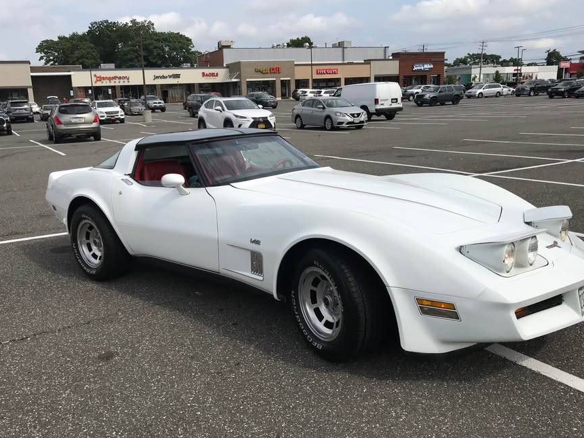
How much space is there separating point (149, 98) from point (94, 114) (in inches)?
1386

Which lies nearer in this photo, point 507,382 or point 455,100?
point 507,382

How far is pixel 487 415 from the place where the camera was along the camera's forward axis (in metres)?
2.74

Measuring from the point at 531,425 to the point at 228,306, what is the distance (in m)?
2.33

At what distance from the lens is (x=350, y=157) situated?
45.9ft

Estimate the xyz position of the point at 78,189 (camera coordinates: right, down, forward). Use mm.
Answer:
(-1992, -272, 5005)

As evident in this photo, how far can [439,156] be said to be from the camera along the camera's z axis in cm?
1365

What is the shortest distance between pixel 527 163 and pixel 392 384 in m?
10.1

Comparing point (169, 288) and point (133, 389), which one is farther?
point (169, 288)

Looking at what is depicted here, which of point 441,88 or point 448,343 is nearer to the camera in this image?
point 448,343

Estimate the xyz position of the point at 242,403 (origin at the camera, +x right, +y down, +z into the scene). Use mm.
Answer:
(-271, 1000, 2930)

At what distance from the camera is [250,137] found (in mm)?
4609

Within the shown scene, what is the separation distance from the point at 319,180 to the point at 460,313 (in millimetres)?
1587

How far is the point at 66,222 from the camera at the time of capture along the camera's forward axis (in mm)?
5269

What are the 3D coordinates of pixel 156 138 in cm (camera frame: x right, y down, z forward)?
(-122, -73, 483)

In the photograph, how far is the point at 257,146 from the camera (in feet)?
14.9

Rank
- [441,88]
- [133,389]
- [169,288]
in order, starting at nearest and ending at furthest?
[133,389] < [169,288] < [441,88]

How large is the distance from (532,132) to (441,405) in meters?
18.3

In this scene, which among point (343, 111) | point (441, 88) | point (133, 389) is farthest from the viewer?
point (441, 88)

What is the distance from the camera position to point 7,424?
110 inches

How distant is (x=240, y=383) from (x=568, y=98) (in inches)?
2055

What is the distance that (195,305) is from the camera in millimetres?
4304

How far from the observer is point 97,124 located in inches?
854
